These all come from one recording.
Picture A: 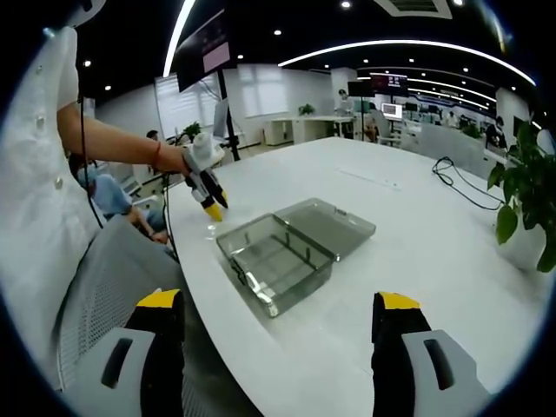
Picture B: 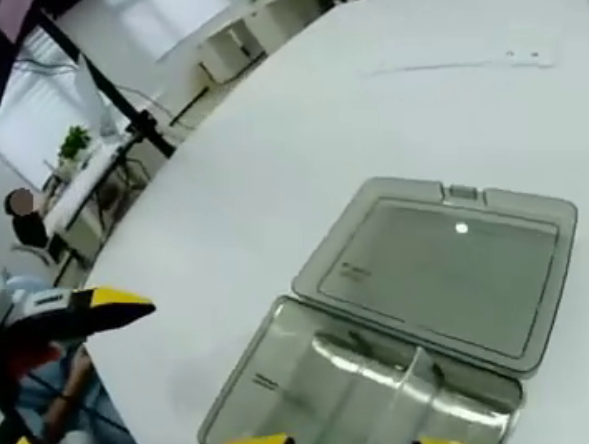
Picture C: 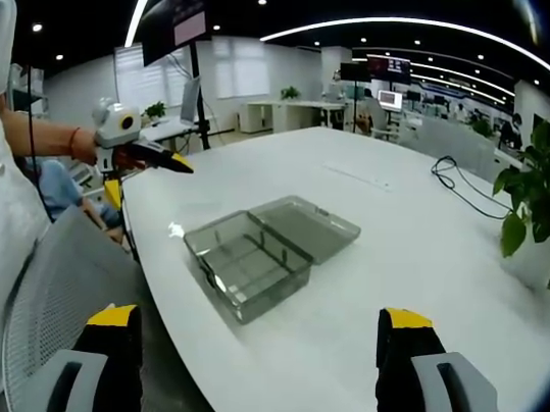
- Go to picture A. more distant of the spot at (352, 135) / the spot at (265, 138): The spot at (265, 138)
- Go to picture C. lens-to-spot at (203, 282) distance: 28cm
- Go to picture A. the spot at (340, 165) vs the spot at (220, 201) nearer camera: The spot at (220, 201)
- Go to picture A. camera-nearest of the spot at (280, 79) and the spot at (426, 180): The spot at (426, 180)
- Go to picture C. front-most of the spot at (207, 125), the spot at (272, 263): The spot at (272, 263)
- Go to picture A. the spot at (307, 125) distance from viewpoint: 367cm
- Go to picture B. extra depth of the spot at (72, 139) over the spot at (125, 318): 245cm
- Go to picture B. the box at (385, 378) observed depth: 19cm
